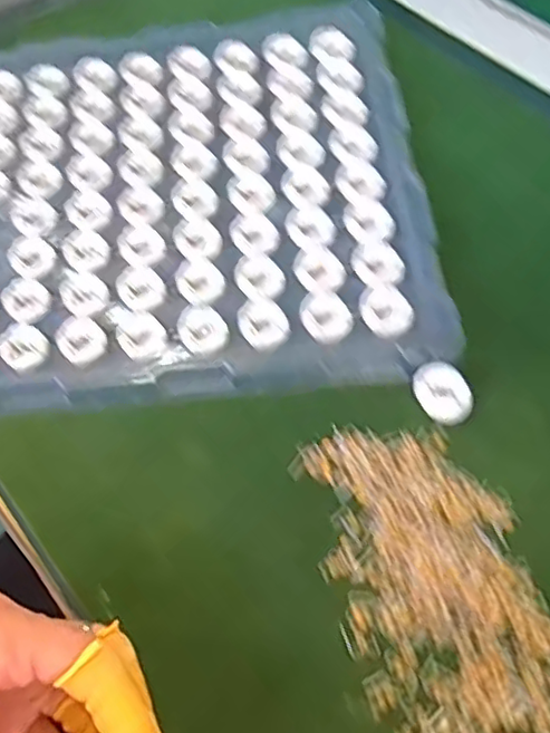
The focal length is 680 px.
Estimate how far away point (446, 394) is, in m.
0.321
